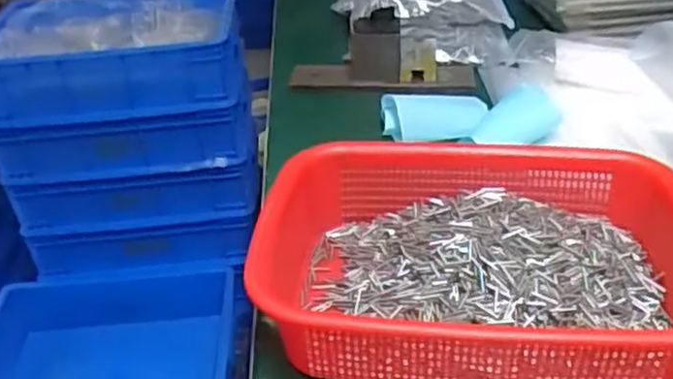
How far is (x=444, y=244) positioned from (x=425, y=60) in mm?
376

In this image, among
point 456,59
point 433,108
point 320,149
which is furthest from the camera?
point 456,59

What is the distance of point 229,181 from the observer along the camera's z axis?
1.165 meters

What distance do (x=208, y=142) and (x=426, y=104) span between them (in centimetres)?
50.2

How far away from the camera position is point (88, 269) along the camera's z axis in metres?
1.228

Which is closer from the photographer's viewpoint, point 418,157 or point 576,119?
point 418,157

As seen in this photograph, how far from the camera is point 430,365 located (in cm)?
41.6

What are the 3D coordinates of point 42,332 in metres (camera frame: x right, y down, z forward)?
(-0.511, 0.250, 1.221)

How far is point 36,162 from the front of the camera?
1122 millimetres

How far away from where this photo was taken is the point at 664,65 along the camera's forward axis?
1.853ft

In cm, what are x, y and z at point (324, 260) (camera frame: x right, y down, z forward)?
(-0.9, 5.5, 54.0)

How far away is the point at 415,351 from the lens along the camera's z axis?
0.406 meters

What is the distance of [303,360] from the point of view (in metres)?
0.442

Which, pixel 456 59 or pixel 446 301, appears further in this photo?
pixel 456 59

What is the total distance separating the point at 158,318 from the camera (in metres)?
1.256

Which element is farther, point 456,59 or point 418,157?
point 456,59

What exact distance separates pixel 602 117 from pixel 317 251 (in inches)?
15.68

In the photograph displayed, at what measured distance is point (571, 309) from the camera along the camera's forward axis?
1.433 feet

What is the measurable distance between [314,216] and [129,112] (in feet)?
2.031

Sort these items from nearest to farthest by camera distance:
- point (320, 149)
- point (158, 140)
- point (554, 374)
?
point (554, 374) → point (320, 149) → point (158, 140)

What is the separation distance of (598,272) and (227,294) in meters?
0.879

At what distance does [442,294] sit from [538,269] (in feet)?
0.211

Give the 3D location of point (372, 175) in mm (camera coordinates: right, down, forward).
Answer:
(29, -11, 562)
